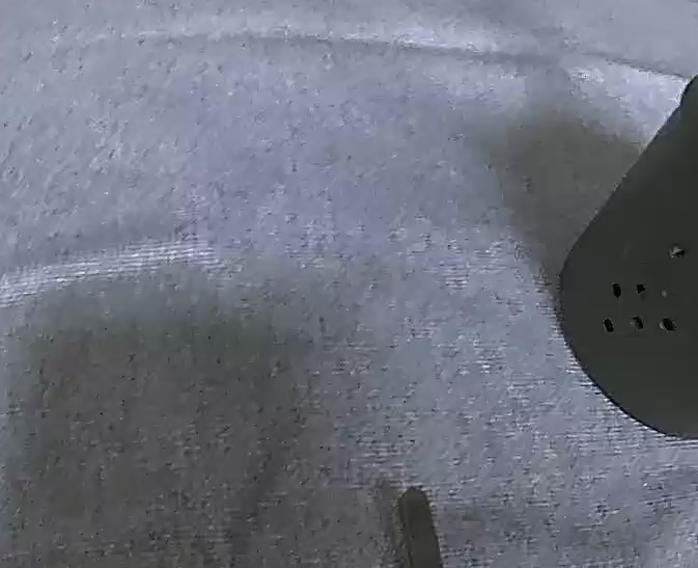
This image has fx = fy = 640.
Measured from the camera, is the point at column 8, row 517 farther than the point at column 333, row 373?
no
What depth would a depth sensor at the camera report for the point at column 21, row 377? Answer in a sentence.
I'd say 5.2 inches.
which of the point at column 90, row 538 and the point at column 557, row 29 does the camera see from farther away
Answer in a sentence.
The more distant is the point at column 557, row 29.
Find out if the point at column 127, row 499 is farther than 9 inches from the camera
no
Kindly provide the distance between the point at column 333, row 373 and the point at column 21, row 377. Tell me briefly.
roughly 2.9 inches
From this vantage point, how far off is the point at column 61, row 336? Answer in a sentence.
That's 5.5 inches.
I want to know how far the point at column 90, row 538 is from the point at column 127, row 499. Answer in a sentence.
My estimate is 0.4 inches.
